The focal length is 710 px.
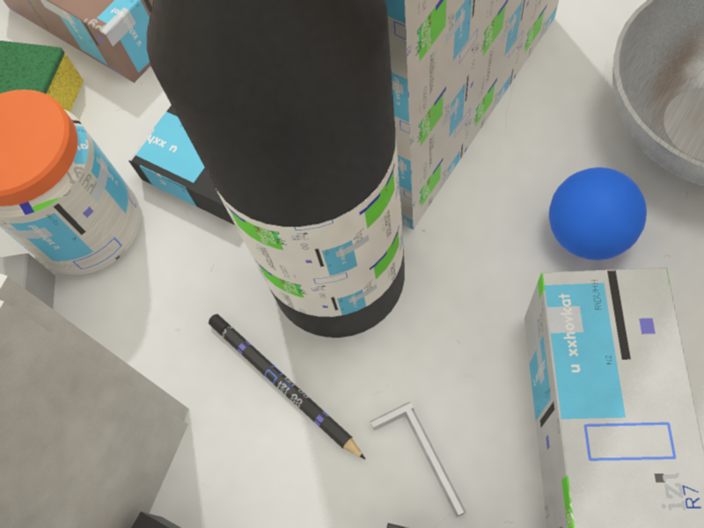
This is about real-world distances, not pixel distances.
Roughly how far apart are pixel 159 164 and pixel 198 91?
259 mm

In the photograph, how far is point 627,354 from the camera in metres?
0.356

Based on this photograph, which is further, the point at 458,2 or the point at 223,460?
the point at 223,460

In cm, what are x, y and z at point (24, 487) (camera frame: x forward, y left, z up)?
(28.9, 13.3, -9.1)

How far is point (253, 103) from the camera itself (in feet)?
0.773

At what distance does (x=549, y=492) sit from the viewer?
38.3 cm

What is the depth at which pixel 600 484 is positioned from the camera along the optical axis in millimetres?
333

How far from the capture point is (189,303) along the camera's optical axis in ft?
1.545

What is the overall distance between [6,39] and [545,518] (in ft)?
1.767

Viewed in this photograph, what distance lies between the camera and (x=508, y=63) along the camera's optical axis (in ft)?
1.579

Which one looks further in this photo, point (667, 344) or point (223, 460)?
point (223, 460)

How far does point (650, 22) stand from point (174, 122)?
1.078ft

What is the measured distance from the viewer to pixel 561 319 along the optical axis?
0.367m

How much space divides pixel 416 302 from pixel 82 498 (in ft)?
0.733

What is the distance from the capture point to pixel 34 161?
0.393m

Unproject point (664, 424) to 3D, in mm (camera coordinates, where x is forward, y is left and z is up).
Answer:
(341, -149, -77)

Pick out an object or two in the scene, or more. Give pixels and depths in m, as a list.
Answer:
- hex key [426,450]: 0.413 m
- ball [597,213]: 0.411 m
- pencil [285,385]: 0.433 m

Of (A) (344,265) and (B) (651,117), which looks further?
(B) (651,117)
